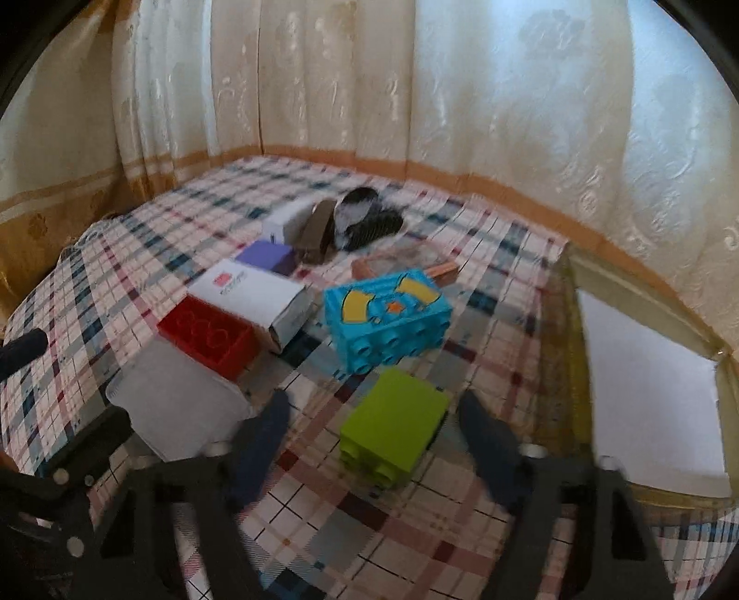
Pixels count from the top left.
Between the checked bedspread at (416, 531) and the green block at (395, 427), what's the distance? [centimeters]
5.2 centimeters
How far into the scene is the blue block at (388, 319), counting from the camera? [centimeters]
14.4 centimeters
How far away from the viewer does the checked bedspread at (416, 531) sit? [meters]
0.097 meters
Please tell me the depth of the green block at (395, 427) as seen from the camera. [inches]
4.1 inches
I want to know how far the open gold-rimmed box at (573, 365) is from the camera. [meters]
0.112 meters
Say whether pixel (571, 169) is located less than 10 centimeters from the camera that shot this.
no
